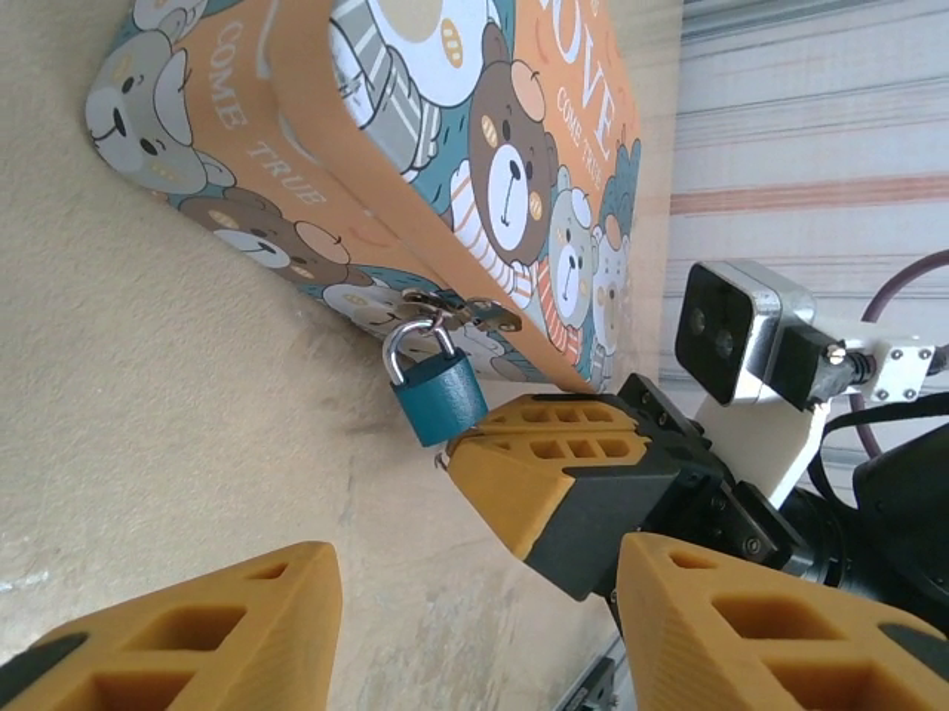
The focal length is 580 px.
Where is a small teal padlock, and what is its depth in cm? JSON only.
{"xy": [439, 396], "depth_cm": 17.5}
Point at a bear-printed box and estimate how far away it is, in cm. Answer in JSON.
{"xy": [417, 159], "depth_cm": 10.8}
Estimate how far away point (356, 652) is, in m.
0.22
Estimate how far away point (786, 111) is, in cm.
68.8
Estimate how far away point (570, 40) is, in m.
0.17
